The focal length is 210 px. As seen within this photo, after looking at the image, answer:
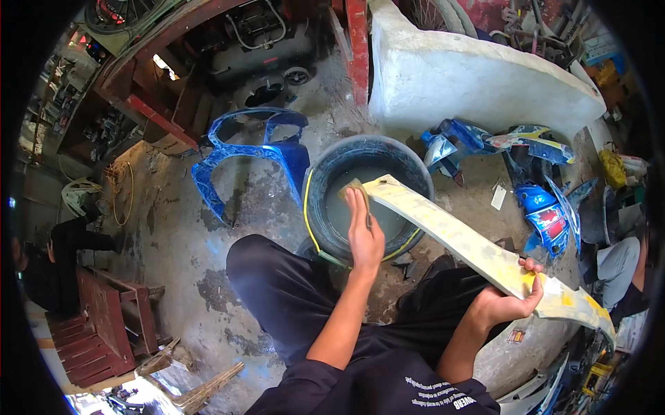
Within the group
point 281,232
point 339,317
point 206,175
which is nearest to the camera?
point 339,317

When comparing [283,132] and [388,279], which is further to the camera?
[283,132]

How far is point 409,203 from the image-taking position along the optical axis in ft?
1.242

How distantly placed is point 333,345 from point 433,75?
65.0 cm

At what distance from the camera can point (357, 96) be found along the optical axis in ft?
2.308

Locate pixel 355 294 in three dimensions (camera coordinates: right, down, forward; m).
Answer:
(0.035, 0.151, 0.381)

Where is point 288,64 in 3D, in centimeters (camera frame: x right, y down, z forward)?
(-21.2, -66.9, 76.1)

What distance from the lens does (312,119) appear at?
861mm

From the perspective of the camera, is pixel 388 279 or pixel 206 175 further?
pixel 388 279

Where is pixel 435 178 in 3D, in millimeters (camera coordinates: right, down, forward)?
(376, -134, 741)

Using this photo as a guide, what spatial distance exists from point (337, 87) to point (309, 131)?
257 mm

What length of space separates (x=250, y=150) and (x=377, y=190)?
1.250 ft

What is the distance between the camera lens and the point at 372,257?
394mm

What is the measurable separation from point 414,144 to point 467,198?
297 mm

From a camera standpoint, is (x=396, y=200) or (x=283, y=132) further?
(x=283, y=132)

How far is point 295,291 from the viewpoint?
1.122ft

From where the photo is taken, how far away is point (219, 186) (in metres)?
0.871

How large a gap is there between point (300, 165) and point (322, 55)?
73.7cm

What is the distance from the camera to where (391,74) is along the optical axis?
42.6 cm

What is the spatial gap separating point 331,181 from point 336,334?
0.441m

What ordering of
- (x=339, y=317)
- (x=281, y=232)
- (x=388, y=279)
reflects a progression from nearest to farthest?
1. (x=339, y=317)
2. (x=388, y=279)
3. (x=281, y=232)

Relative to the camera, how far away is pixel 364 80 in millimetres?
615

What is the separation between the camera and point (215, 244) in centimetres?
82.7
